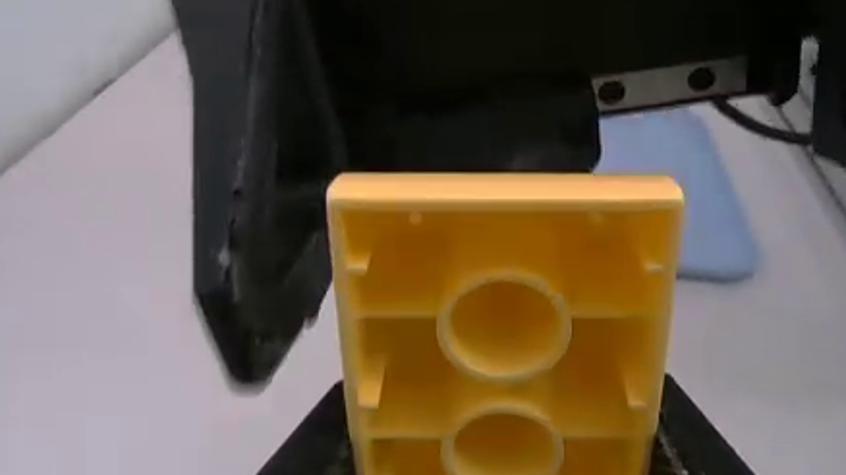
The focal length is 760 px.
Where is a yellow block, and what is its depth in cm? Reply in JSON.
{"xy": [508, 300], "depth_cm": 8.0}
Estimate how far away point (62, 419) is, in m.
0.390
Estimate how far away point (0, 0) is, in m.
0.592
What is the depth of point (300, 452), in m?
0.071
